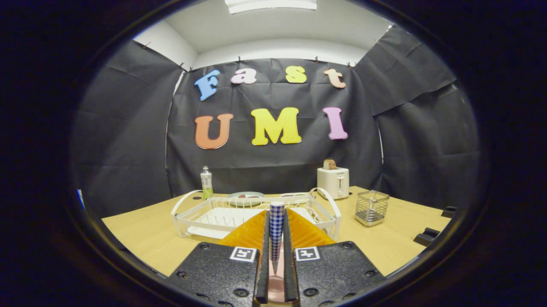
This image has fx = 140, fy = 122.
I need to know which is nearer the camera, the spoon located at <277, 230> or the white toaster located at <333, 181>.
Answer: the spoon
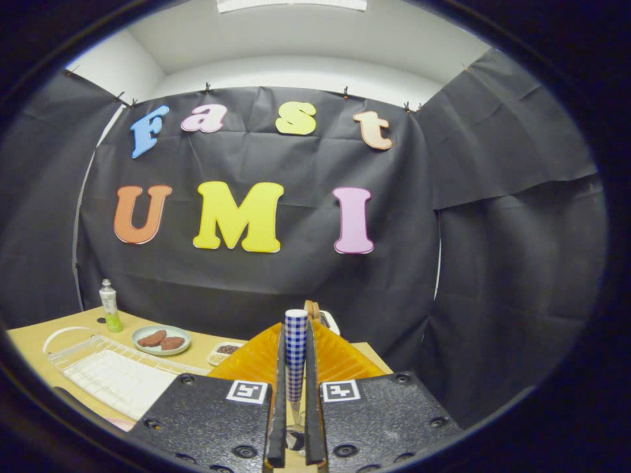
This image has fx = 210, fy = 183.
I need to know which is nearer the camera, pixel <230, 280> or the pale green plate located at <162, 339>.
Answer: the pale green plate located at <162, 339>
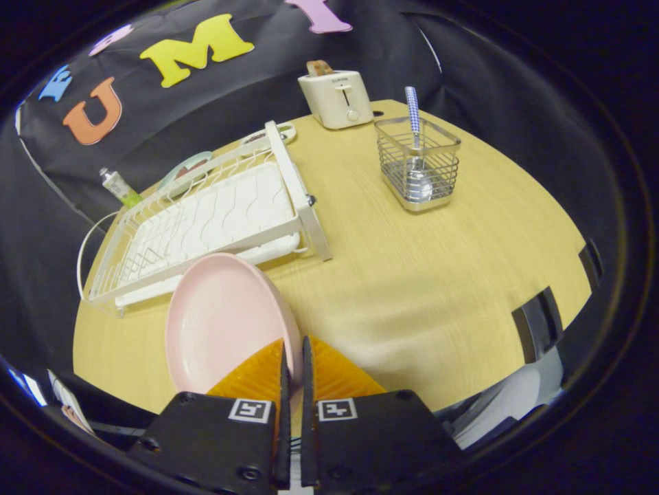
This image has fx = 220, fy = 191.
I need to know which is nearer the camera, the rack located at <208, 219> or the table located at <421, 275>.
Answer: the table
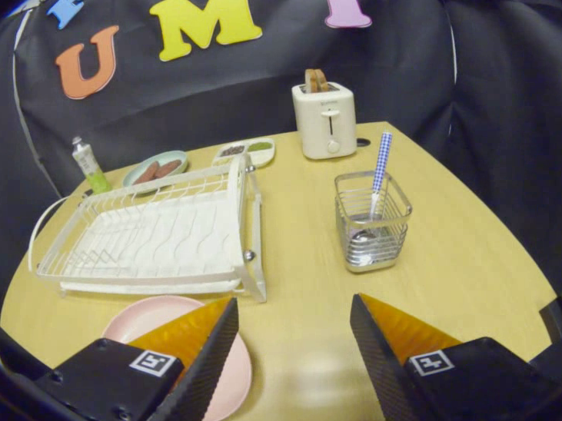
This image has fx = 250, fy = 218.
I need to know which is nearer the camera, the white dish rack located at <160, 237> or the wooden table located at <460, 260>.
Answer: the wooden table
